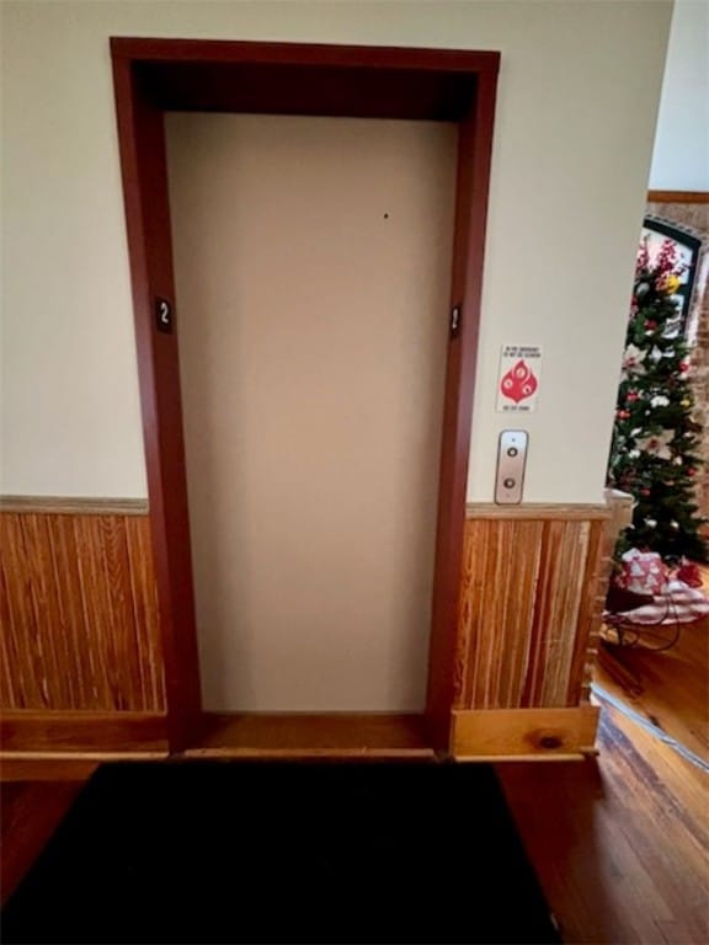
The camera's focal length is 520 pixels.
Of the christmas tree near (x=657, y=417) and the dark wood door frame near (x=150, y=279), the shallower in depth is the dark wood door frame.
Between pixel (x=177, y=142) and pixel (x=410, y=4), the one that comes first in depth is pixel (x=410, y=4).
The camera depth at the fire safety placard near (x=518, y=378) is 1.52 meters.
Pixel (x=155, y=52) has a depth from the camera of 1.34 meters.
Measured from the camera, pixel (x=380, y=343) is 1.74 meters away.
